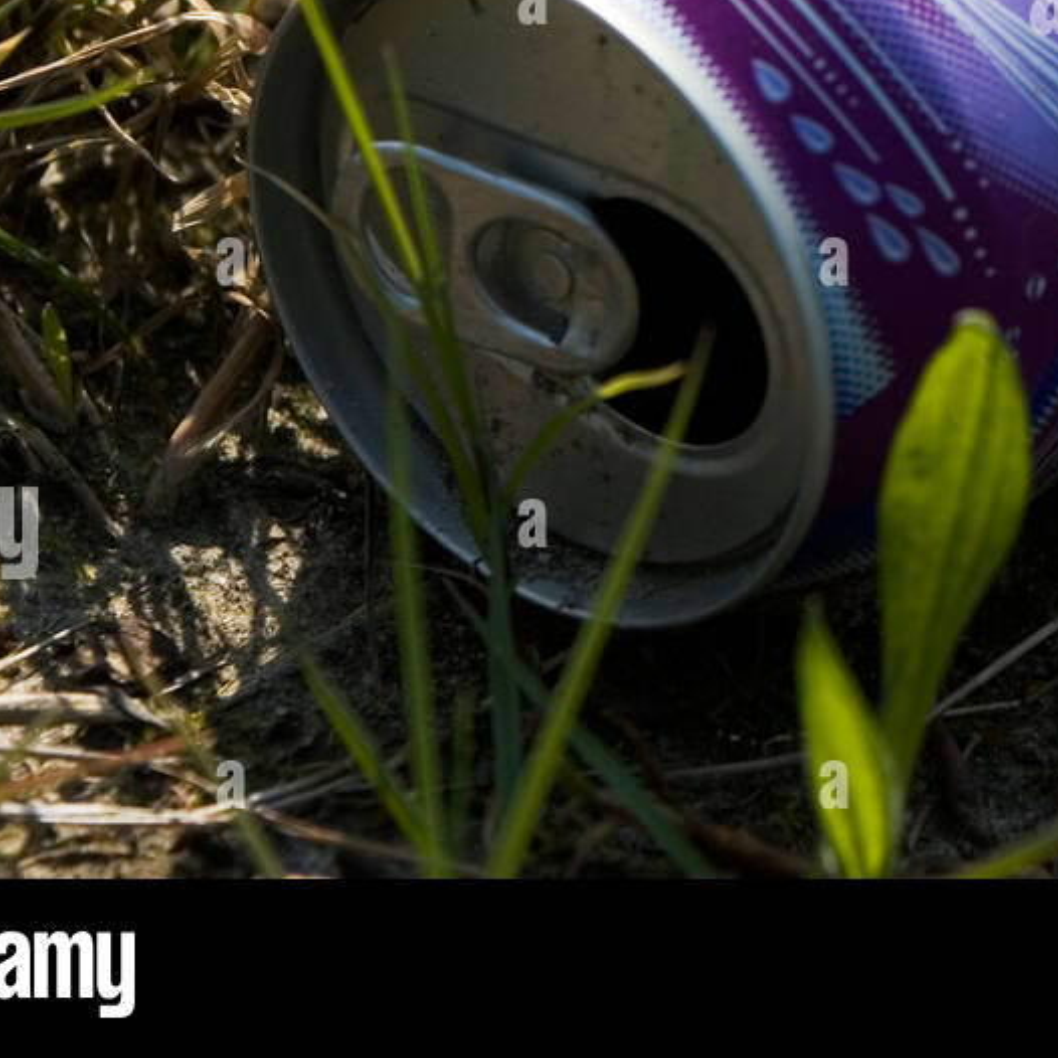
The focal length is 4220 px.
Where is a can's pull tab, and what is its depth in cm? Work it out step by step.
Location: (499, 258)
Opposite edges: (338, 167), (632, 334)
Size in the image = sqrt((632 - 338)**2 + (334 - 167)**2) = 338 px
Real size ~ 2.4 cm
Distance = focal length * real size / size in the image = 4220 * 2.4 / 338 = 30.0 cm
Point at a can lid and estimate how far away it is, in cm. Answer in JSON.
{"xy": [538, 274], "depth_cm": 30.1}
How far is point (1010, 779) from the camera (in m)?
0.311
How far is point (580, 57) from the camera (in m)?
0.288
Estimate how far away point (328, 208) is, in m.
0.306
